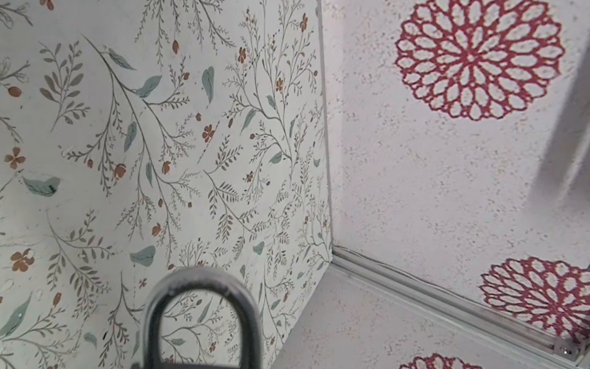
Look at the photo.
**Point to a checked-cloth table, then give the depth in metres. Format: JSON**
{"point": null, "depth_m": null}

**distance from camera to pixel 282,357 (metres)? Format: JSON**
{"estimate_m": 0.814}

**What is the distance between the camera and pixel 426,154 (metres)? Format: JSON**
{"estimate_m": 0.679}

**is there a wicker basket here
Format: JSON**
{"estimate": false}

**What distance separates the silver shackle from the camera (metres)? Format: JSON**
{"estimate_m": 0.099}

